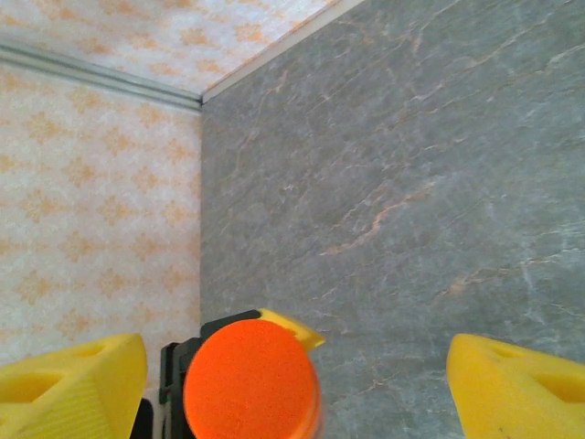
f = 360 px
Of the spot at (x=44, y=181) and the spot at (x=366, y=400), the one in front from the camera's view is the spot at (x=366, y=400).
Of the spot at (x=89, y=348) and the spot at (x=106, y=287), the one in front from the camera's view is the spot at (x=89, y=348).
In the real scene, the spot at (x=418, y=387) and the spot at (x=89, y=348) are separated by 364 mm, point to point.
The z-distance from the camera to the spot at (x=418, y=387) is 366 mm.
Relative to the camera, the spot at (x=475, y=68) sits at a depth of 337 mm.
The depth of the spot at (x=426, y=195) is 370 mm.
